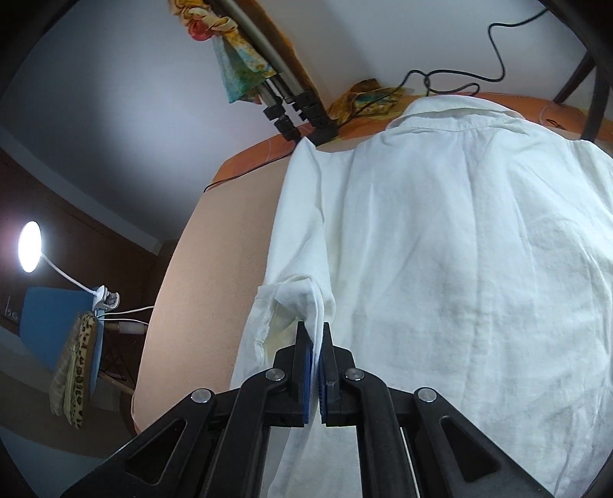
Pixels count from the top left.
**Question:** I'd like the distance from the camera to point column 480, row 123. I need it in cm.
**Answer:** 15.3 cm

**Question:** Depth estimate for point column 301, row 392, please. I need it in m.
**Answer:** 0.071 m

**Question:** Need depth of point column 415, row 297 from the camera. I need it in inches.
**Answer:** 5.6 in

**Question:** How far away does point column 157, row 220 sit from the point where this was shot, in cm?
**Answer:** 99.9 cm

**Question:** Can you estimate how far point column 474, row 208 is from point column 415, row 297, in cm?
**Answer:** 8.2 cm

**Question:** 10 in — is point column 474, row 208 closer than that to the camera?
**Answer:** Yes

